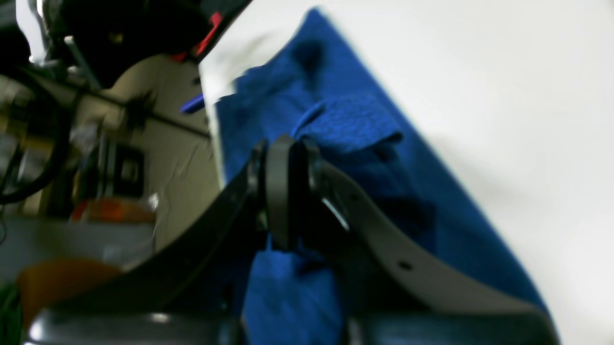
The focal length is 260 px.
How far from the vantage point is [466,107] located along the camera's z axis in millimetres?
141

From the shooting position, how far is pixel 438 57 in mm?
154

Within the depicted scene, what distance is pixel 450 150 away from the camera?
5.62 inches

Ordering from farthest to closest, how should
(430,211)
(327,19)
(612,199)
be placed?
(327,19) → (430,211) → (612,199)

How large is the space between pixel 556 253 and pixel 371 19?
173 millimetres

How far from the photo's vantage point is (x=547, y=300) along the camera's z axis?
11.0cm

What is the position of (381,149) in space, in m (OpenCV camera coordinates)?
(0.045, -0.014, 0.160)

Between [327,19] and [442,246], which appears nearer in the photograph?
[442,246]

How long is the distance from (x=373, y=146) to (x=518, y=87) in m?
0.076

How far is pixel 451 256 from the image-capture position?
13.5 cm

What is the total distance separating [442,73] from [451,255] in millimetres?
102

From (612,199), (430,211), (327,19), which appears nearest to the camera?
(612,199)

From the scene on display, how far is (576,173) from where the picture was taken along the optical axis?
11.1 centimetres

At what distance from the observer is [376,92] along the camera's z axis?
0.175 meters

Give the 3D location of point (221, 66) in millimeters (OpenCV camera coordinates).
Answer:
(-98, -122, 301)

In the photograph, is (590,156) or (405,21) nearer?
(590,156)

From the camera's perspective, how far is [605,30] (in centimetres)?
11.2

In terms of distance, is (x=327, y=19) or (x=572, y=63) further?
(x=327, y=19)

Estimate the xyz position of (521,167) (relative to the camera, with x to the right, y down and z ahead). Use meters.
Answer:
(0.101, -0.003, 0.123)

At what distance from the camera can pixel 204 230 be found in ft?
0.224

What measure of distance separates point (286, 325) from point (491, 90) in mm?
190

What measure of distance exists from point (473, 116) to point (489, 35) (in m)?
0.045

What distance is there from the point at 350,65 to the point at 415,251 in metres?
0.162
